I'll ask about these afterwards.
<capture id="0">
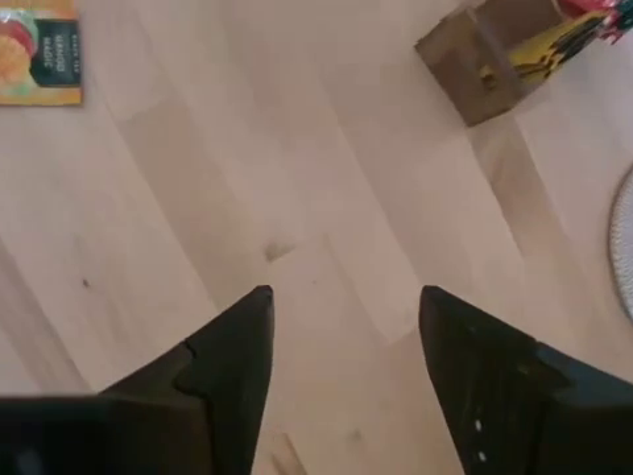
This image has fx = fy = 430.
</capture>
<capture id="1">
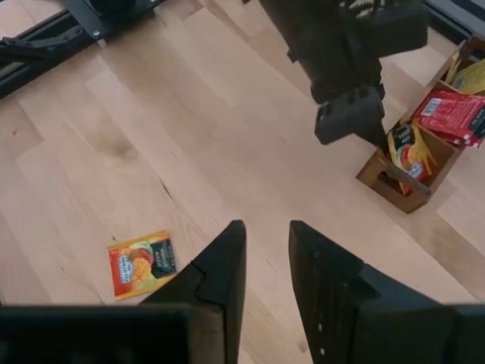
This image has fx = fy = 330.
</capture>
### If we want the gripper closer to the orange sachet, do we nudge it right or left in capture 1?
left

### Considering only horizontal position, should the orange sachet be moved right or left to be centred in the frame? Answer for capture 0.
right

